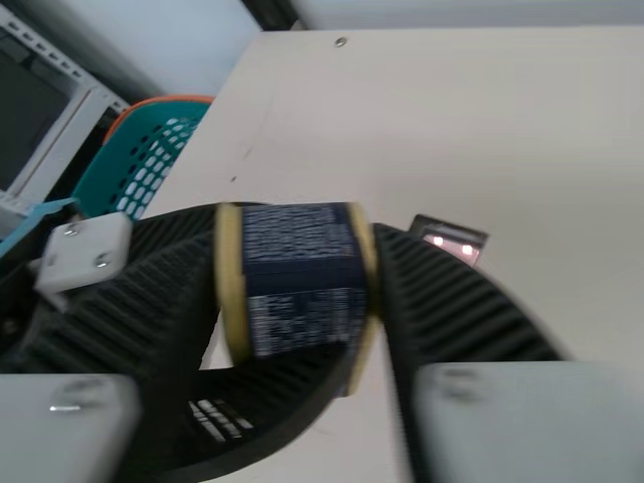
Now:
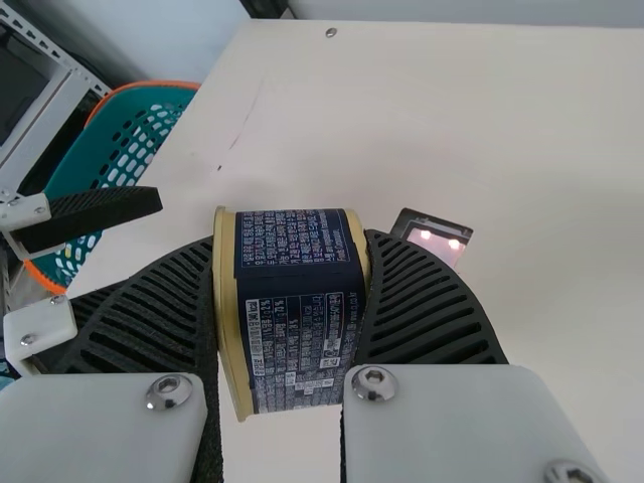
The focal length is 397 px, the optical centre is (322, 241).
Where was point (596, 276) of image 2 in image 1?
[617, 278]
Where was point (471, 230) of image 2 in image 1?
[487, 235]
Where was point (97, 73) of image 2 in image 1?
[114, 90]
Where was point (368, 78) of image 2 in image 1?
[379, 86]
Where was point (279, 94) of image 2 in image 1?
[290, 104]
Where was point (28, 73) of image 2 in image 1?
[50, 93]
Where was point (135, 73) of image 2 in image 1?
[151, 89]
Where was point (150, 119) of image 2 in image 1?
[166, 133]
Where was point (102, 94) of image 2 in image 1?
[120, 110]
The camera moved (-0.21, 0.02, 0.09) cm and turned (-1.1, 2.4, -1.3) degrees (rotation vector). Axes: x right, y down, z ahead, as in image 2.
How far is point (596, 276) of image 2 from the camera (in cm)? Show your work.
Match in image 1: (617, 278)
Lens distortion: small
Corrected for the turn = (617, 278) rotated by (1.1, -2.4, 1.3) degrees = (591, 276)
Disparity in x = 591 - 596 = -5 px, too small to triangulate
Estimated depth ~ 25.5 cm
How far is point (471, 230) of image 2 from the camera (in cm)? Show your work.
Match in image 1: (487, 235)
Lens distortion: small
Corrected for the turn = (487, 235) rotated by (1.1, -2.4, 1.3) degrees = (468, 231)
Disparity in x = 468 - 471 = -3 px, too small to triangulate
Estimated depth ~ 30.4 cm
